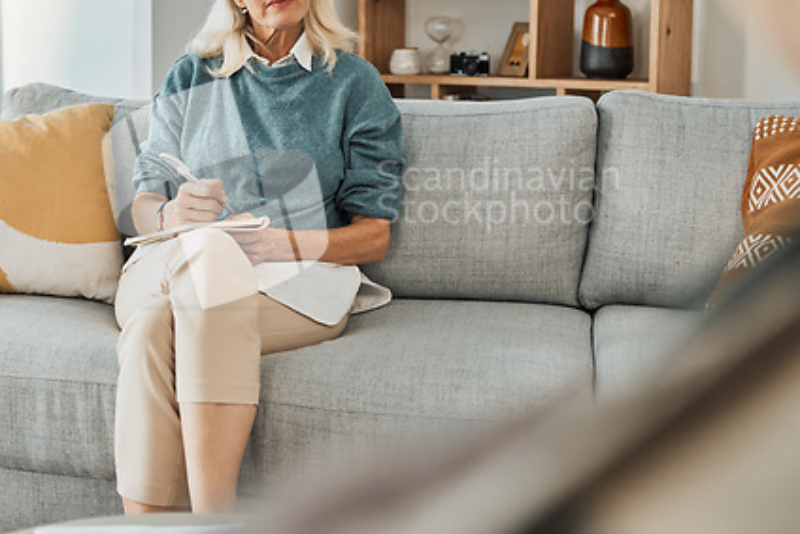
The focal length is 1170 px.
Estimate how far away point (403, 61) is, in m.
4.457
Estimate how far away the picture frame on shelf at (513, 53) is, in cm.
436.9
